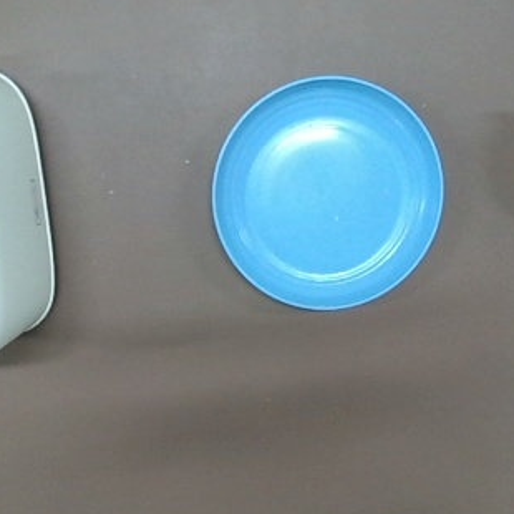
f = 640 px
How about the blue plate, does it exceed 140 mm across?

yes

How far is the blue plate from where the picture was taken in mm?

569 mm

